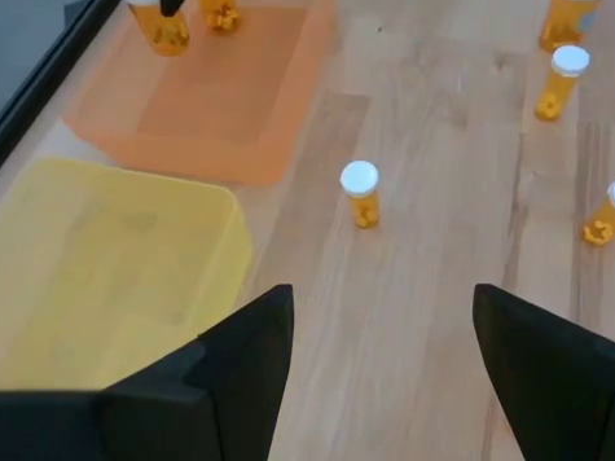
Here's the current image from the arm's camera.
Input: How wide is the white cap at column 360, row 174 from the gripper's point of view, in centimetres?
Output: 2.5 centimetres
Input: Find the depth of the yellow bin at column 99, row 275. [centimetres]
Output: 35.1 centimetres
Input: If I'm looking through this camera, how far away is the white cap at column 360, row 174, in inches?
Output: 11.6 inches
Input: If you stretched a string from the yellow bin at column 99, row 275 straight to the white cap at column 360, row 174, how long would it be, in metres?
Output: 0.238 metres
